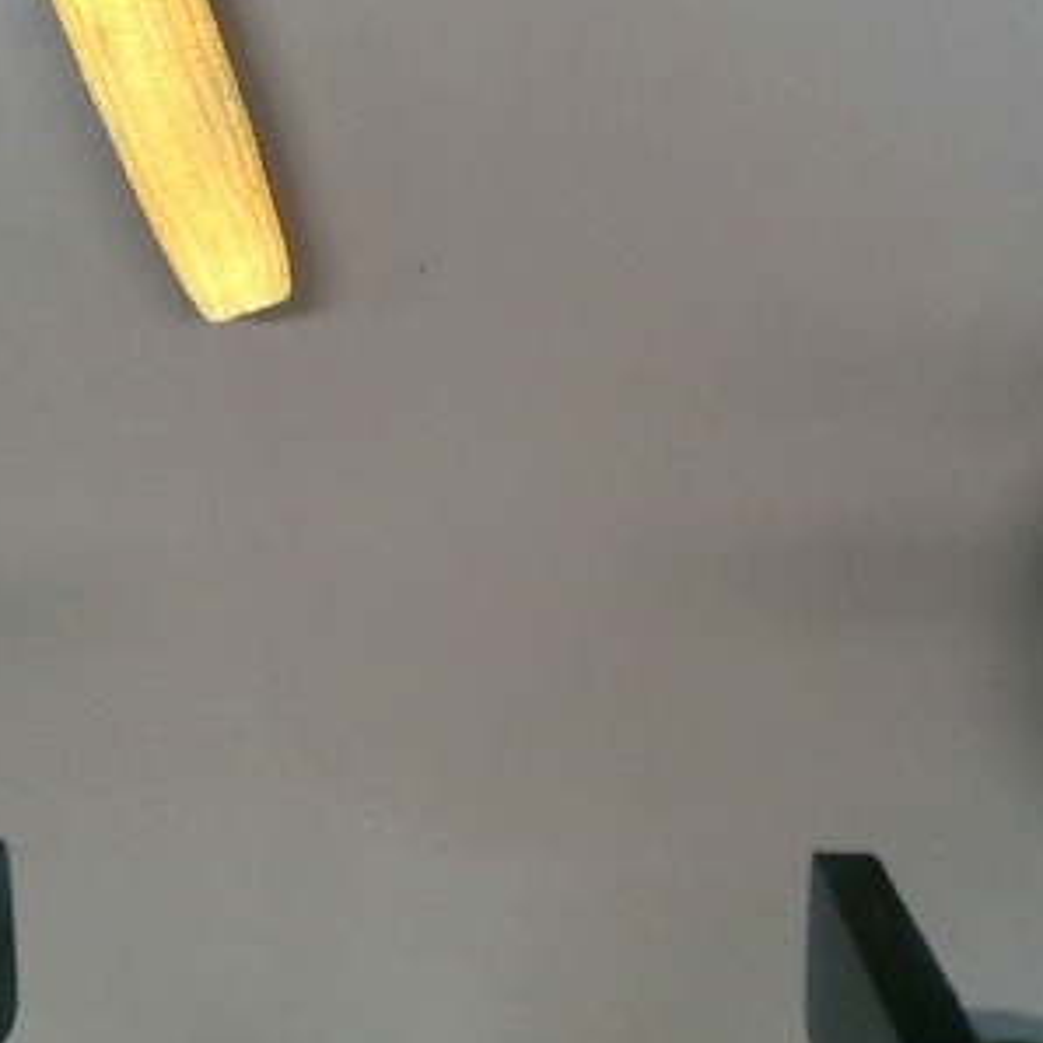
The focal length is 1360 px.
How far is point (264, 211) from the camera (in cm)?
50.2
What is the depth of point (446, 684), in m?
0.582
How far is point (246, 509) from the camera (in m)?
0.563
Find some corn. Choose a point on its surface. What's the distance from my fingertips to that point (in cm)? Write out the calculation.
Where the fingertips would meet: at (423, 883), depth ≈ 16.4 cm
Corn: at (134, 15), depth ≈ 47.3 cm
Ahead = object depth - fingertip depth = 47.3 - 16.4 = 30.9 cm
Right of the fingertips ≈ -12.1 cm
Down from the fingertips ≈ -19.1 cm
Total distance = √(ahead² + right² + down²) = √(30.9² + (-12.1)² + (-19.1)²) = 38.3 cm
